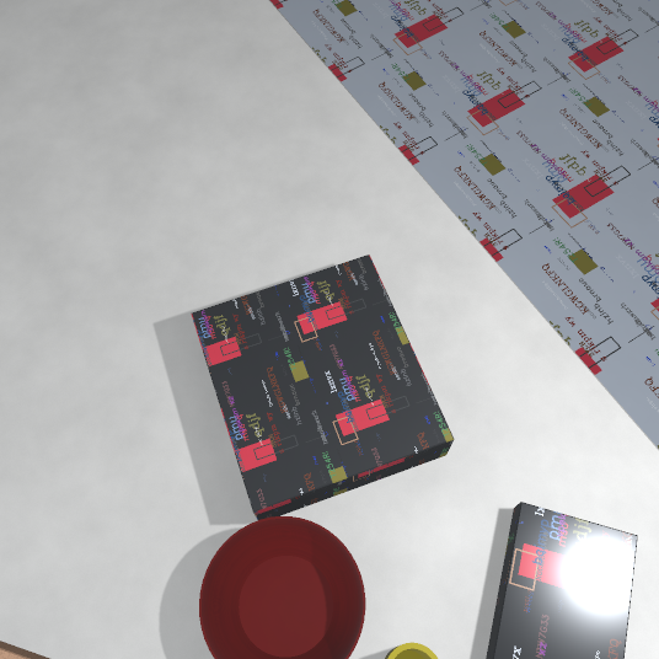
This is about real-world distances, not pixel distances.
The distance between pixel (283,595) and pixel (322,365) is 6.6 inches.
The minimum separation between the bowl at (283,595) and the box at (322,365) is 0.2 inches.
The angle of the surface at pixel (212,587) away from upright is 24°.
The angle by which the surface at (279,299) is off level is 0°.
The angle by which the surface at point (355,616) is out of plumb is 24°.
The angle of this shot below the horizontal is 65°.
